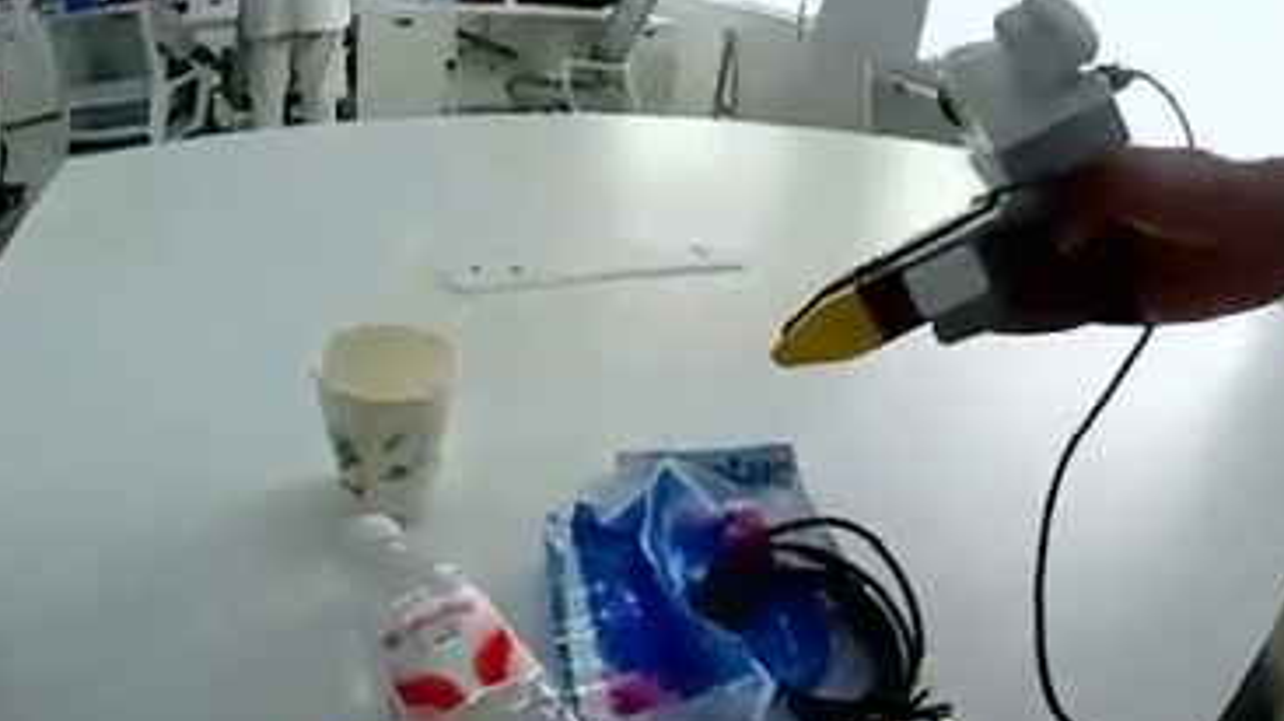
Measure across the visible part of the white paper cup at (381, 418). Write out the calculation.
Physical size ≈ 5.6 cm
Opposite edges: (323, 408), (441, 429)
Size in pixels = √((441 − 323)² + (429 − 408)²) = 120 px
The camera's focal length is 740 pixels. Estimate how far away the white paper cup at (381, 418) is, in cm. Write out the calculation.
Distance from the camera = focal length × physical size ÷ size in pixels = 740 × 5.6 ÷ 120 = 34.5 cm
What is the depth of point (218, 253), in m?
0.584
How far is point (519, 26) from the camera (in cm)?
388.6
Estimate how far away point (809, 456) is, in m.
0.460
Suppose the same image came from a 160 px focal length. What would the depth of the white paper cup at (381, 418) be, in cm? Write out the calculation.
Distance from the camera = focal length × physical size ÷ size in pixels = 160 × 5.6 ÷ 120 = 7.5 cm
